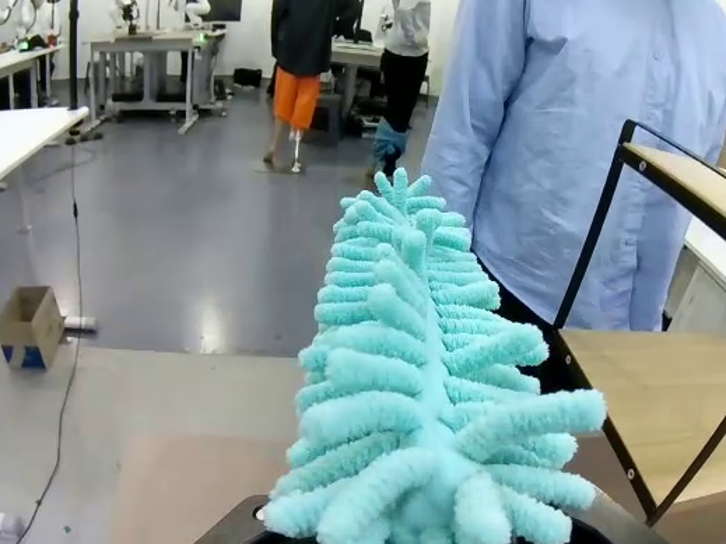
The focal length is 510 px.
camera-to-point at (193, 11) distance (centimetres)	448
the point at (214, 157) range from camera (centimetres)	386
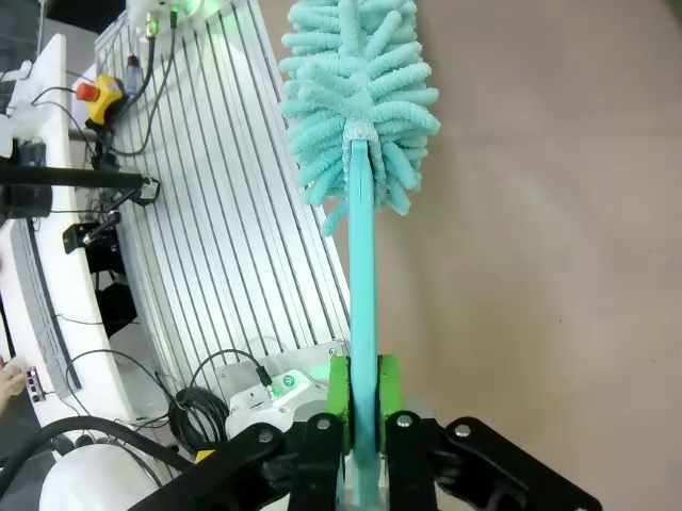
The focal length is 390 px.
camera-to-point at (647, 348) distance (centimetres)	26
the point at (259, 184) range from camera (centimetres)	55
